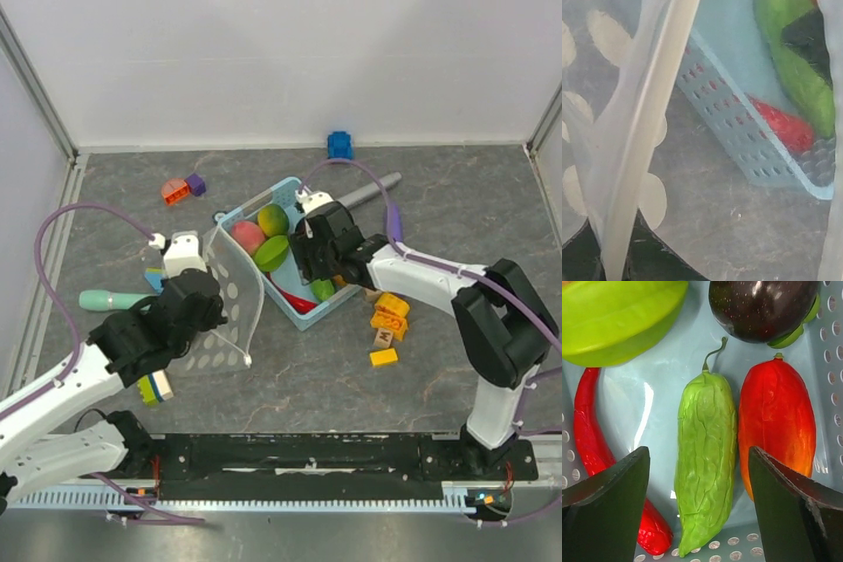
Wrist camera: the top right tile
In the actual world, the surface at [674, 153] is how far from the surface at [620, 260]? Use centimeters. 24.7 centimeters
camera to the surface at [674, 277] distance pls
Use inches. 3.1 inches
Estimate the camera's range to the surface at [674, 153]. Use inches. 13.1 inches
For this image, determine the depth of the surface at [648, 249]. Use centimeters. 9.4 centimeters
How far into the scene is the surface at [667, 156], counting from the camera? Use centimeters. 33.1 centimeters
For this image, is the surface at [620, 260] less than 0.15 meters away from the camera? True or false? true
